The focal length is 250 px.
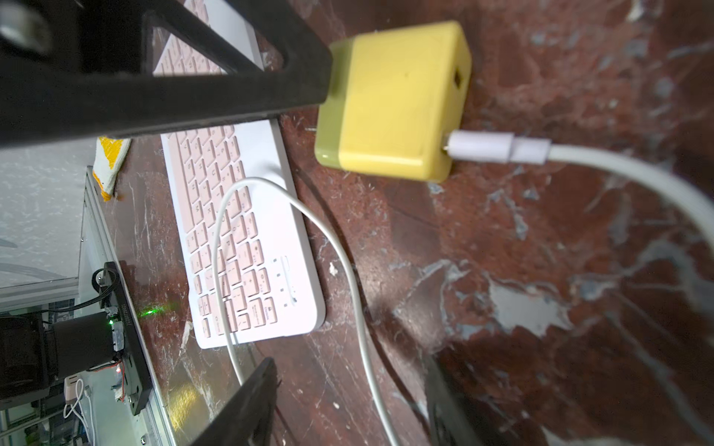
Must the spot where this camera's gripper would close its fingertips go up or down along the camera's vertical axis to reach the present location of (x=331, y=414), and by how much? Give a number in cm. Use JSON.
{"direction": "down", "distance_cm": 4.1}

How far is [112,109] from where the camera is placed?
51 mm

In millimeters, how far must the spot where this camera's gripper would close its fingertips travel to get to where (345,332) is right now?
28

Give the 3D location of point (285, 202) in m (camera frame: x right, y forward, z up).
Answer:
(-0.034, 0.137, 0.011)

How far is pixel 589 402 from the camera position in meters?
0.071

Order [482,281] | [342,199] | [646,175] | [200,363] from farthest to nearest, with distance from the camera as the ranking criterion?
[200,363], [342,199], [482,281], [646,175]

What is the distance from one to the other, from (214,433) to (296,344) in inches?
3.34

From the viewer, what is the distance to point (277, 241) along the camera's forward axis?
143 millimetres

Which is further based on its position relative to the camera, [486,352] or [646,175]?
[486,352]

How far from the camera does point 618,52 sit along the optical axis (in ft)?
0.214

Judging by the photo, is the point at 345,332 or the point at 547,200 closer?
the point at 547,200

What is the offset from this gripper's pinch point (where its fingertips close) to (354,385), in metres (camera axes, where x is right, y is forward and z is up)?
(0.002, 0.026, -0.022)

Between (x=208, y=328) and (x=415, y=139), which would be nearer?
(x=415, y=139)

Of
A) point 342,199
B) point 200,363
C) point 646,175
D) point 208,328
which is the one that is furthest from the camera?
point 200,363

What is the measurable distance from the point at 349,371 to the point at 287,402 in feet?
0.192

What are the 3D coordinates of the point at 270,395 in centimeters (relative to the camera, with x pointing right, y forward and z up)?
(-2.7, 8.5, -5.4)

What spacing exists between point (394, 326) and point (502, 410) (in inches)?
1.71

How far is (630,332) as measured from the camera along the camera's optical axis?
6.6 centimetres

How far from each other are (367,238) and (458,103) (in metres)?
0.060

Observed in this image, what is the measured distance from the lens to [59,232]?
1.679 ft

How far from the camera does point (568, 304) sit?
2.88 inches

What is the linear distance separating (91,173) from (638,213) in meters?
0.678

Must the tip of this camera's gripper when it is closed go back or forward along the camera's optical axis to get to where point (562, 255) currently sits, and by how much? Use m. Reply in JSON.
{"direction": "back", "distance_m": 0.022}

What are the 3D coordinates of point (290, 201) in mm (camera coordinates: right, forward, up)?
(-31, 133, 11)

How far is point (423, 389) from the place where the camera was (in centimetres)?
10.1

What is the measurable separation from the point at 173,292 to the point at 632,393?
312 millimetres

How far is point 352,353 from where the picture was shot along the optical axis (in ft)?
0.397
